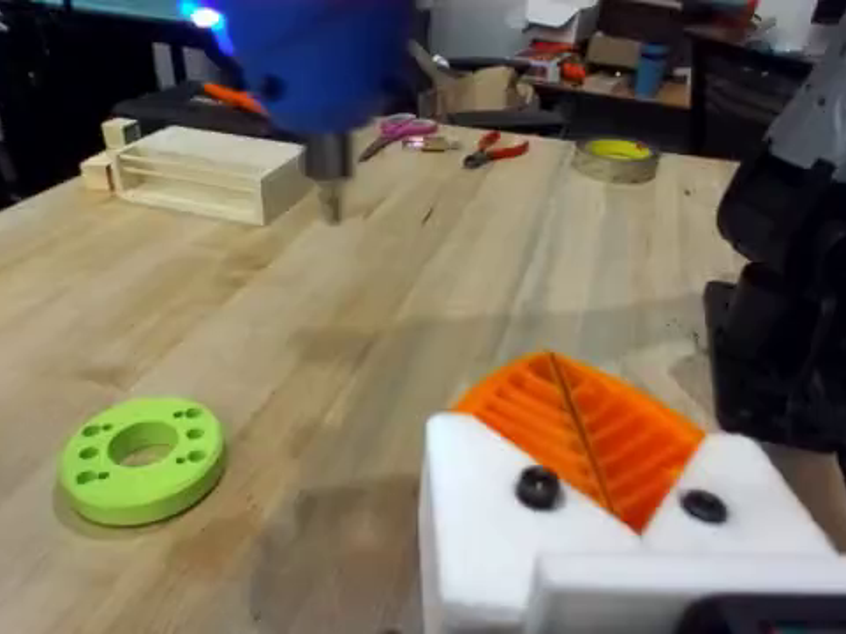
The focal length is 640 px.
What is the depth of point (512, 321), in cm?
52.2
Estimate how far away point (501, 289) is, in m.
0.56
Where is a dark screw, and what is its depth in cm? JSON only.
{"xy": [536, 486], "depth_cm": 12.2}
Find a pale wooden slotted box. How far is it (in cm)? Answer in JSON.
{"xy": [203, 173], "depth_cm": 67.0}
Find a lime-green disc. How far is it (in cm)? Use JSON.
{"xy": [126, 493], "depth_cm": 33.5}
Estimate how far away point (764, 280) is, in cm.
44.5
